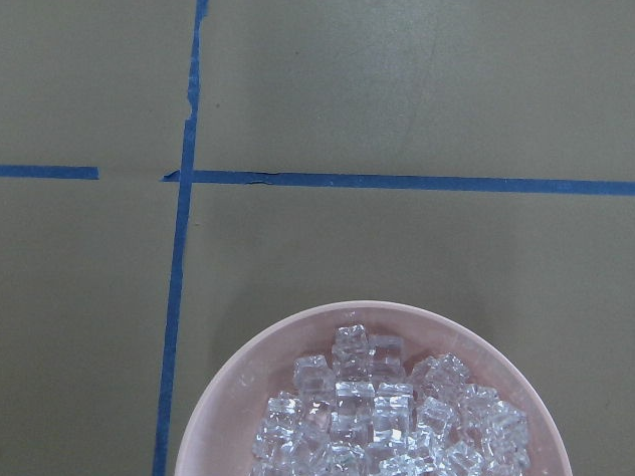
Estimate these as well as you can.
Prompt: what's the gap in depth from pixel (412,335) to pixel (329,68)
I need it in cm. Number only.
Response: 9

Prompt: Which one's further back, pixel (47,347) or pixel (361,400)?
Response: pixel (47,347)

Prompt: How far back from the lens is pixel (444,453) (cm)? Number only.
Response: 28

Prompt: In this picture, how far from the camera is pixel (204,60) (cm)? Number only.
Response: 37

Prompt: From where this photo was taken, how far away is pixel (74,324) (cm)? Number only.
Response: 36

